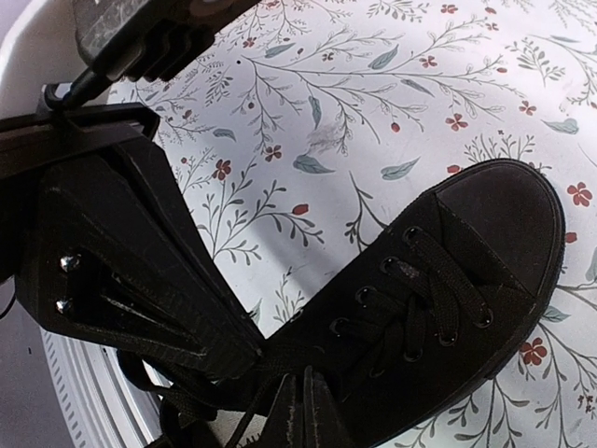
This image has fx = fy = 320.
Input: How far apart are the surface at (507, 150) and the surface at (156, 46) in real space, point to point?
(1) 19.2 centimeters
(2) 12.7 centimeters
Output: (1)
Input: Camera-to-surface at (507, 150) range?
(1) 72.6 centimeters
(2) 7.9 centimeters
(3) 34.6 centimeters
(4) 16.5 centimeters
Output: (4)
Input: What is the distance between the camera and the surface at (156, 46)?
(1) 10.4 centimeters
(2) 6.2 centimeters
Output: (2)
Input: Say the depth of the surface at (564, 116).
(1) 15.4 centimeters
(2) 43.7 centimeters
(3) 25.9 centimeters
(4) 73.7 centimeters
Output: (1)
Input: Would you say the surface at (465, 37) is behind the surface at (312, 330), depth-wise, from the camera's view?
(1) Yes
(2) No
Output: (1)
